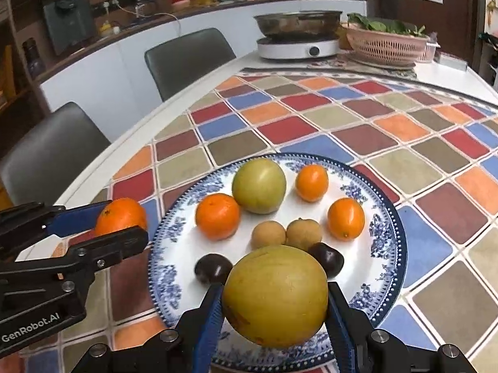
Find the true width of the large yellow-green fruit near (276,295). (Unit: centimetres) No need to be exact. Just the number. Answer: 5
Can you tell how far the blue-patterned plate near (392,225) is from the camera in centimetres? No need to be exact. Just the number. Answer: 19
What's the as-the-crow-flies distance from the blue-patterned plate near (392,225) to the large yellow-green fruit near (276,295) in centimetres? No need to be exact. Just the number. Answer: 14
